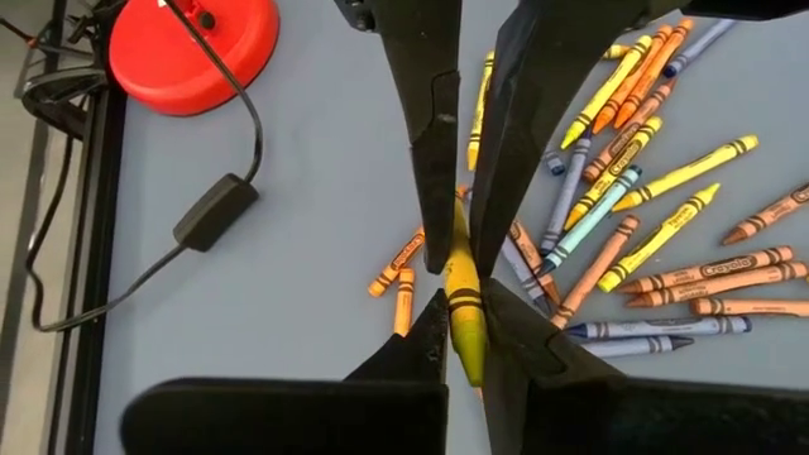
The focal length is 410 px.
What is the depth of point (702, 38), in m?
0.262
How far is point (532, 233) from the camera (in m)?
0.253
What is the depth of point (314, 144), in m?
0.306
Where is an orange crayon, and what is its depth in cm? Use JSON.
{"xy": [774, 214], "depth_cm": 22.3}
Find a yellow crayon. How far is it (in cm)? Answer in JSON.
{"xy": [700, 200], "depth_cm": 23.3}
